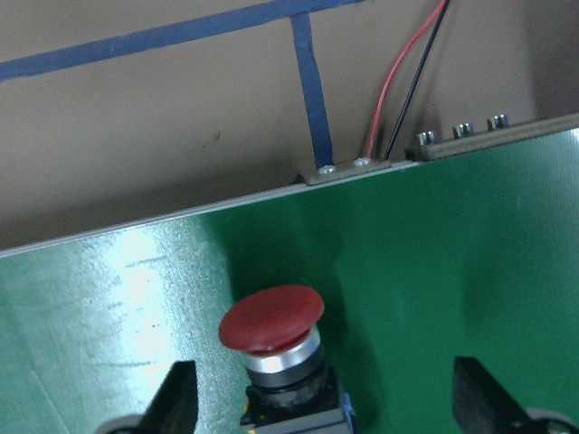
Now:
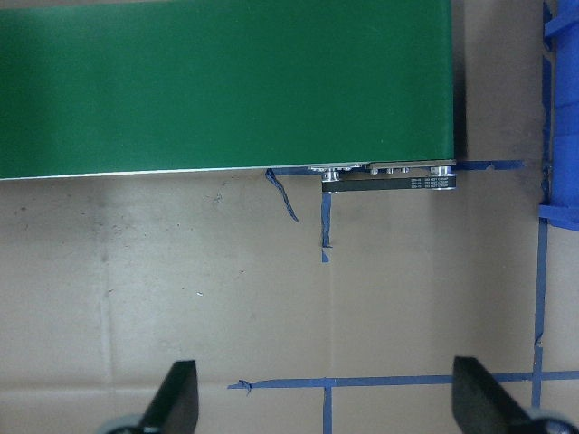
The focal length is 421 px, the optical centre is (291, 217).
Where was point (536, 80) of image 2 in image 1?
out of view
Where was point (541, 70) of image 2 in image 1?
out of view
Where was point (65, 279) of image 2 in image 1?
out of view
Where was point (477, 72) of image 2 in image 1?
out of view
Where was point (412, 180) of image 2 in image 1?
out of view
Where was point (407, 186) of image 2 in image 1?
out of view
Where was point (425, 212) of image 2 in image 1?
out of view
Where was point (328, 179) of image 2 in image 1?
out of view
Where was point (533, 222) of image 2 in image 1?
out of view
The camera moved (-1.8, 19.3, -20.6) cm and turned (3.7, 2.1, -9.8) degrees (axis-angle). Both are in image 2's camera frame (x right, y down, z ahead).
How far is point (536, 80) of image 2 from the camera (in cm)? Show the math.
Same point in image 1: out of view, so can't triangulate
Depth ≈ 44.7 cm
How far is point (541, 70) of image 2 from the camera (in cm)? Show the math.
Same point in image 1: out of view, so can't triangulate
Depth ≈ 44.6 cm
